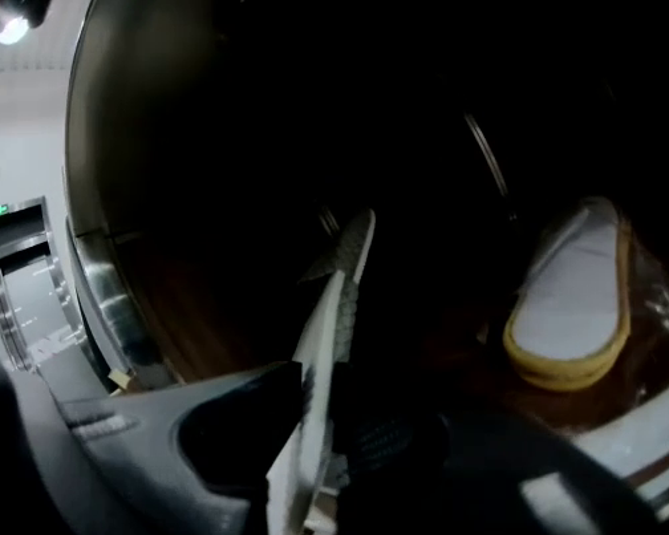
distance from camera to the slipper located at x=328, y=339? 4.1 in
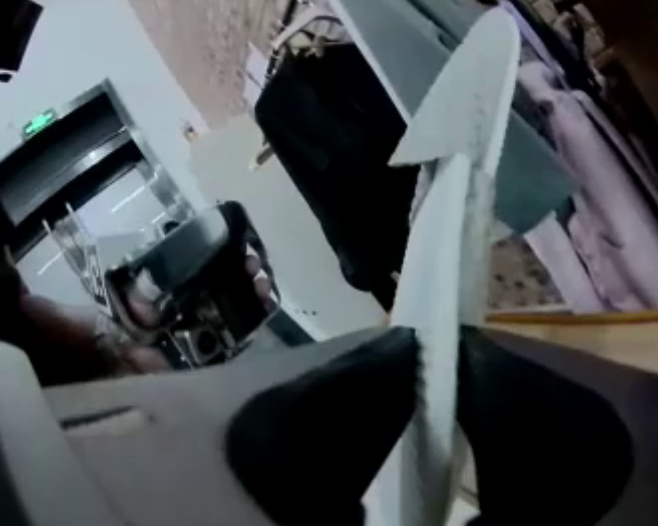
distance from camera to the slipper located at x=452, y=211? 4.2 in
